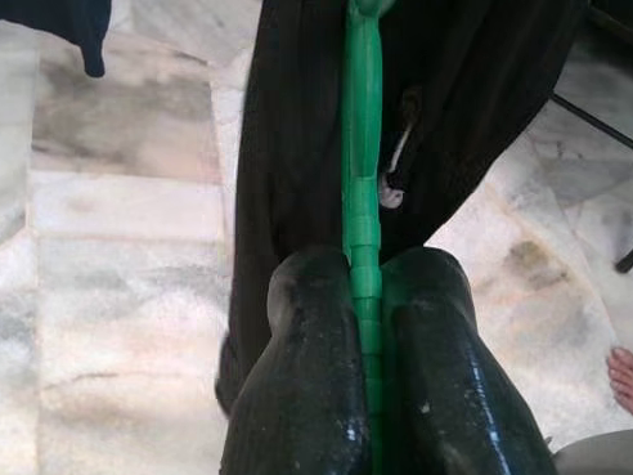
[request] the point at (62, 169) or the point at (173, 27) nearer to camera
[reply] the point at (62, 169)
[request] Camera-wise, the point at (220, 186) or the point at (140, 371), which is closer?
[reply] the point at (140, 371)
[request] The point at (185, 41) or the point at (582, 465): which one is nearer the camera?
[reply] the point at (582, 465)
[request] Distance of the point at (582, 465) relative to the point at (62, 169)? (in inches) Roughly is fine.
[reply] 32 inches
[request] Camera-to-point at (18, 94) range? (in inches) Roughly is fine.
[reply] 35 inches
